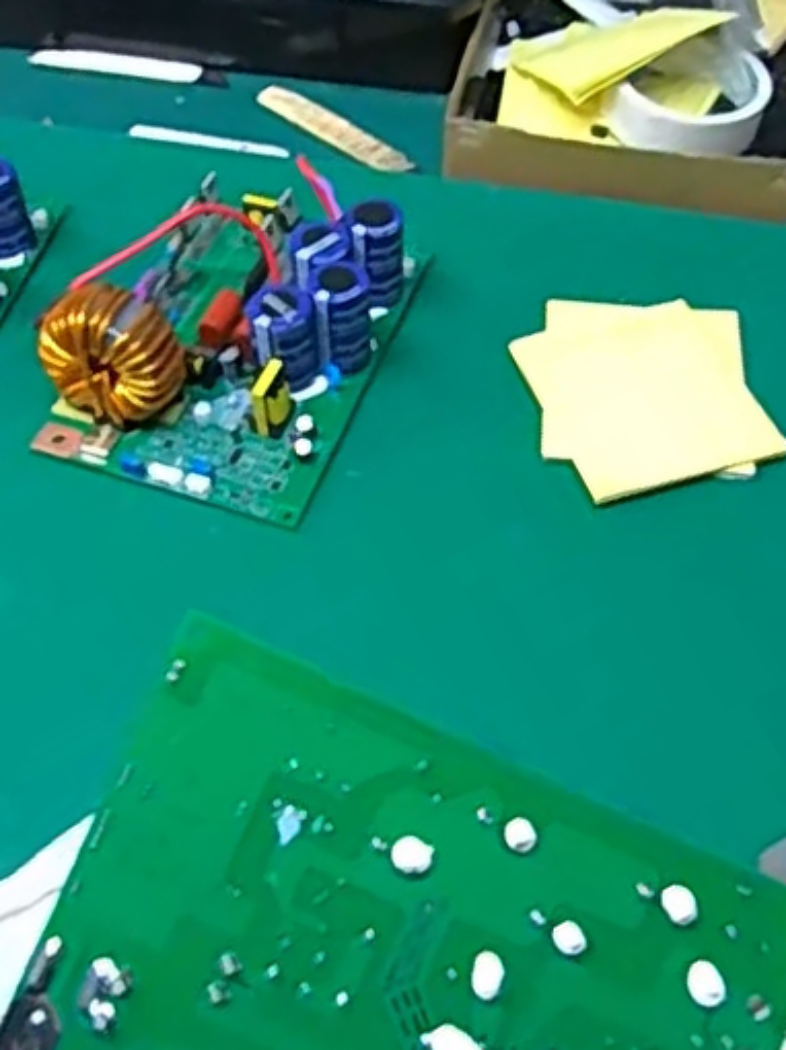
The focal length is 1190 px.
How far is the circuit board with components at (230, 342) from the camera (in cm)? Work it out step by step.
Opposite edges: (304, 158), (142, 485)
Physical size ≈ 17.9 cm
Size in pixels = √((304 - 142)² + (485 - 158)²) = 365 px
Depth = focal length × physical size / size in pixels = 1190 × 17.9 / 365 = 58.4 cm
